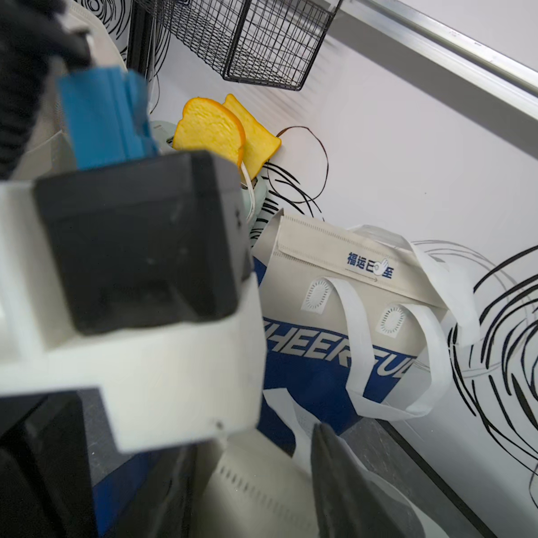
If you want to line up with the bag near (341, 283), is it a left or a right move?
right
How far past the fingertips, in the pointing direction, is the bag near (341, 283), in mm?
158
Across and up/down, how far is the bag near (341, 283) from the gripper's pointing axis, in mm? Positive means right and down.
72, 36
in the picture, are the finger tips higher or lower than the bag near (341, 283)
lower
